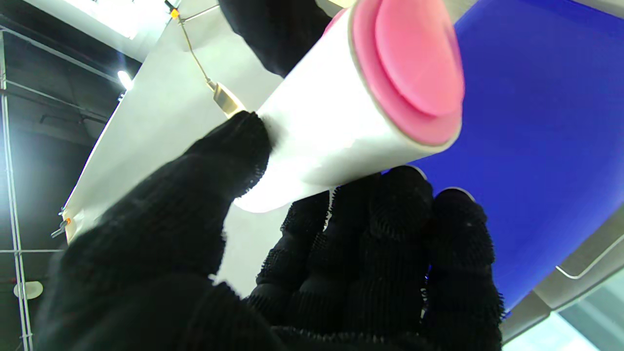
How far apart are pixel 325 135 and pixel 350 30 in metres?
0.03

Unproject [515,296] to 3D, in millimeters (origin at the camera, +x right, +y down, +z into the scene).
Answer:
(166, 90, 208)

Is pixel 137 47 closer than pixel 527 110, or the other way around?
pixel 527 110

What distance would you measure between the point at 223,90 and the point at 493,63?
75.8 centimetres

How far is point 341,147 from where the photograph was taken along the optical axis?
82 millimetres

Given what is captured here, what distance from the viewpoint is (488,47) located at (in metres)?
0.24

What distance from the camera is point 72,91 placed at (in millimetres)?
4084

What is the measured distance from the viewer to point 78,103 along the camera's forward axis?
3998mm

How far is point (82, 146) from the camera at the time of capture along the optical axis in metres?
3.46

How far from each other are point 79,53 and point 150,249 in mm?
6436

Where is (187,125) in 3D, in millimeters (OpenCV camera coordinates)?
(-385, -188, 875)

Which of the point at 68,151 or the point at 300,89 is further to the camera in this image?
the point at 68,151

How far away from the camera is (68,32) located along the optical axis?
4.56 m

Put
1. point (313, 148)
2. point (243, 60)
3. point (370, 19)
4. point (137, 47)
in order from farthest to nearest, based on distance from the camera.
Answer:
point (137, 47) → point (243, 60) → point (313, 148) → point (370, 19)

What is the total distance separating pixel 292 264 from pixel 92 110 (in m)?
5.34

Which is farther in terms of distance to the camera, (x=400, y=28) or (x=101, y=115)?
(x=101, y=115)

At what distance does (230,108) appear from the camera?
32.38 inches

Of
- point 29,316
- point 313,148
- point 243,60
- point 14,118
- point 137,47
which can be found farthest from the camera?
point 137,47

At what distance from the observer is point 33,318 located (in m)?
1.93

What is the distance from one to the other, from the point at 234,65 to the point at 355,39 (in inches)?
33.36

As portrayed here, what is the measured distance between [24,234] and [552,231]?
130.20 inches

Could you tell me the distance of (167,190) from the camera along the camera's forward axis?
0.06m

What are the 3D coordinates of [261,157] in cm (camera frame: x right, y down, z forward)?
(-1.5, -0.9, 9.4)
